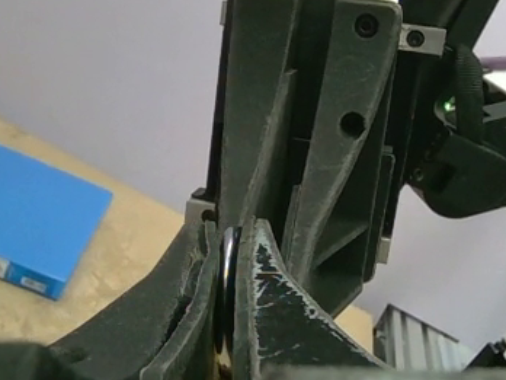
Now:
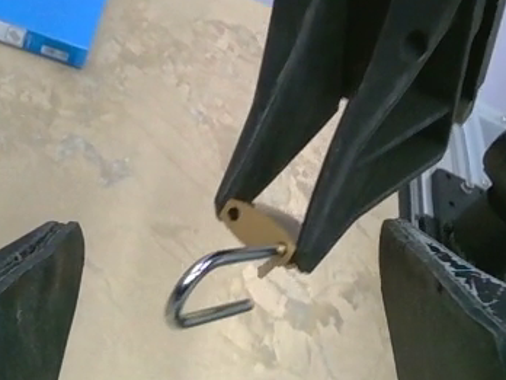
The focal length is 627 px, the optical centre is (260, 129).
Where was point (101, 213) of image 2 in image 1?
out of view
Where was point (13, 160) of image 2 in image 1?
out of view
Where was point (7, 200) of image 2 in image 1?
out of view
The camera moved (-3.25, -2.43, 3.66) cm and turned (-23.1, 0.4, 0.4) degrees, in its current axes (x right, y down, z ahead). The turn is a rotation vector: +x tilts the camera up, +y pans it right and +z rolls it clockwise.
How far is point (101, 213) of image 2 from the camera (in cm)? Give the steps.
Same point in image 1: out of view, so can't triangulate
Depth ~ 42.9 cm
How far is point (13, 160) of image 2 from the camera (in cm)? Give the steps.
Same point in image 1: out of view, so can't triangulate
Depth ~ 42.7 cm
